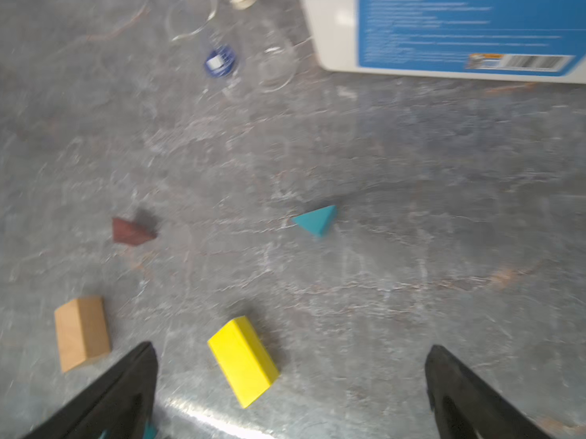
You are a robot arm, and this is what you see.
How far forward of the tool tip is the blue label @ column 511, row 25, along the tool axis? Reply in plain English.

Measured along the approach axis, the fingertips are short of the blue label @ column 511, row 25 by 17.8 cm.

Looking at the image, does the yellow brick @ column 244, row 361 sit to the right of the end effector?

no

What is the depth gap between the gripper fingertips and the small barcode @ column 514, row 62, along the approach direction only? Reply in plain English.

For the fingertips to be even with the small barcode @ column 514, row 62, the arm must advance 20.0 cm.

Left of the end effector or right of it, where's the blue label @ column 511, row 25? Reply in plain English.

Relative to the gripper, the blue label @ column 511, row 25 is on the right.

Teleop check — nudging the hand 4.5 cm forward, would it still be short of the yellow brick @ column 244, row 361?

yes

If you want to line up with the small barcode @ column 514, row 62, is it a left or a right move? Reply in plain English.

To line up with the small barcode @ column 514, row 62, the gripper must shift right.

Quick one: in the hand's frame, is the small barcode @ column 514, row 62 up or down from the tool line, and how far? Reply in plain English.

The TCP, moving up or down in the end effector's frame to center on the small barcode @ column 514, row 62, needs to go 9.0 cm up.

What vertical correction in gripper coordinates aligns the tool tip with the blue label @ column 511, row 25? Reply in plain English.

The gripper's vertical error to the blue label @ column 511, row 25, expressed in its own frame, is 11.3 cm up.

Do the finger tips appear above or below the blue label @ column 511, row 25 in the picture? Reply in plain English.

The finger tips appear below the blue label @ column 511, row 25 in the picture.

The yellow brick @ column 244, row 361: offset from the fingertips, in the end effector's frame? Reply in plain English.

Using the gripper's own axes, the move from the fingertips to the yellow brick @ column 244, row 361 is 3.7 cm left, 12.0 cm down and 8.5 cm forward.

